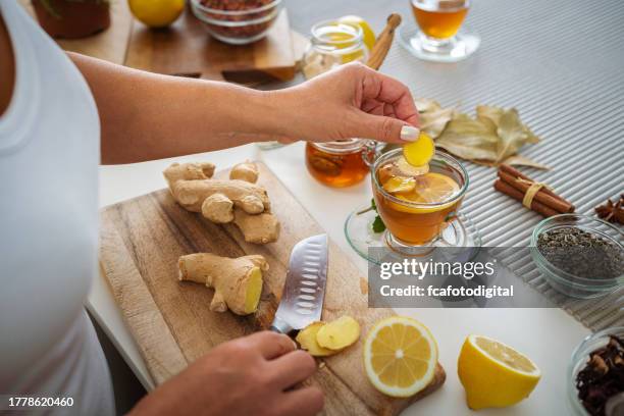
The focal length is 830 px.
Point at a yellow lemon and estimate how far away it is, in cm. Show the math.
Pixel: (495, 373)
Edge pixels: (459, 358), (532, 390)
Span in the image = sqrt((532 - 459)**2 + (390 - 358)**2) = 80 px
Physical span ~ 6.2 cm
Depth = focal length * physical span / span in the image = 830 * 6.2 / 80 = 64.3 cm
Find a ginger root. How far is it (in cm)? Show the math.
Pixel: (225, 198)
Edge pixels: (166, 168), (278, 224)
Span in the image = sqrt((278 - 166)**2 + (224 - 168)**2) = 125 px
Physical span ~ 12.1 cm
Depth = focal length * physical span / span in the image = 830 * 12.1 / 125 = 80.3 cm
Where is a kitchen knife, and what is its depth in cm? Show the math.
Pixel: (303, 286)
Edge pixels: (290, 331), (318, 235)
Span in the image = sqrt((318 - 290)**2 + (331 - 235)**2) = 100 px
Physical span ~ 8.9 cm
Depth = focal length * physical span / span in the image = 830 * 8.9 / 100 = 73.9 cm
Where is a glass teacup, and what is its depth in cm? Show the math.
Pixel: (419, 202)
Edge pixels: (385, 232), (460, 163)
Span in the image = sqrt((460 - 385)**2 + (232 - 163)**2) = 102 px
Physical span ~ 9.1 cm
Depth = focal length * physical span / span in the image = 830 * 9.1 / 102 = 74.0 cm
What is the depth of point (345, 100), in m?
0.773
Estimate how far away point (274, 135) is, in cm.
79.4
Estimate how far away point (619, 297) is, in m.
0.735
